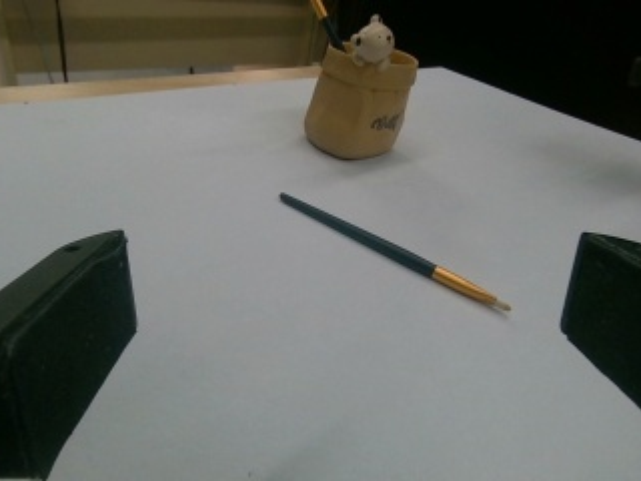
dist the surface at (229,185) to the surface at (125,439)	18.1 centimetres.
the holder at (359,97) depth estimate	32.9 centimetres.
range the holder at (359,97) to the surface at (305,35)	177.3 centimetres.
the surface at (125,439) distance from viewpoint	14.5 centimetres.
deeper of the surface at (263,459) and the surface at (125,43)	The surface at (125,43).
